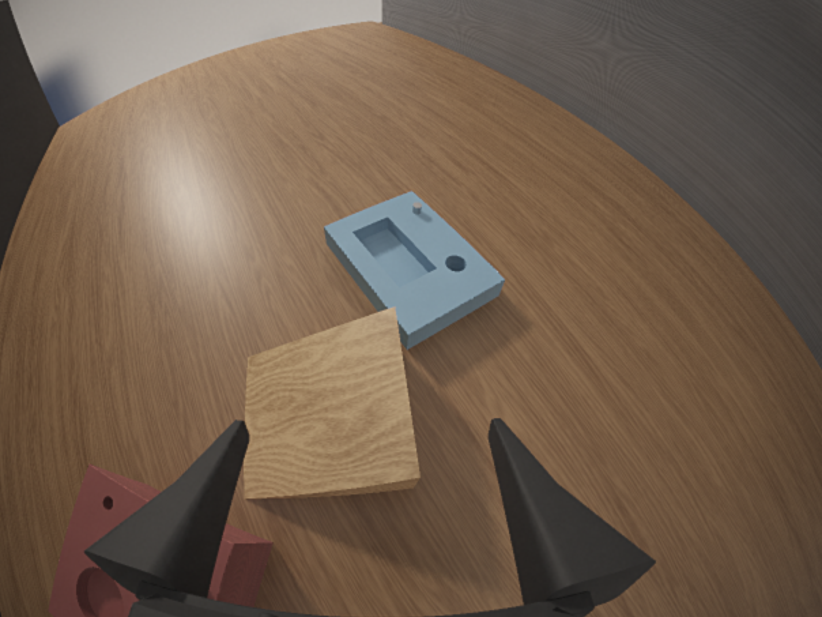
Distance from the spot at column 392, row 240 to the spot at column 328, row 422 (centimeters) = 18
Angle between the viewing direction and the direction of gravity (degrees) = 35
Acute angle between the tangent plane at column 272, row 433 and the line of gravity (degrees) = 66
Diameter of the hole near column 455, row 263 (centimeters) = 2
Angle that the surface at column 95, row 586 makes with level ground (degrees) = 1
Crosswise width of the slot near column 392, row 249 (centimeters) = 4
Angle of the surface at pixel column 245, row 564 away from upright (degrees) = 0
